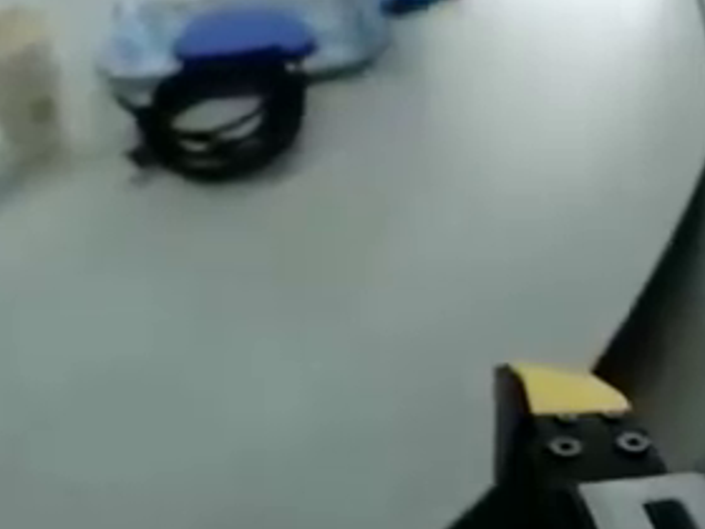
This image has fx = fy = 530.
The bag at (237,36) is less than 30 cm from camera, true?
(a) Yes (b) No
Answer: b
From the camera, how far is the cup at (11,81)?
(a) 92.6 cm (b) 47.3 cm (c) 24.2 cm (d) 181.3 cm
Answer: c
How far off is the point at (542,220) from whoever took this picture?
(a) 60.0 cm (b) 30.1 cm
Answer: b
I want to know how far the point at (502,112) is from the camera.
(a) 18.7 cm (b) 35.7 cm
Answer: b
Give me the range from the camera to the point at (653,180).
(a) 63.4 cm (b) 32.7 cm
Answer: b
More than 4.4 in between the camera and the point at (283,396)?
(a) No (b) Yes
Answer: b
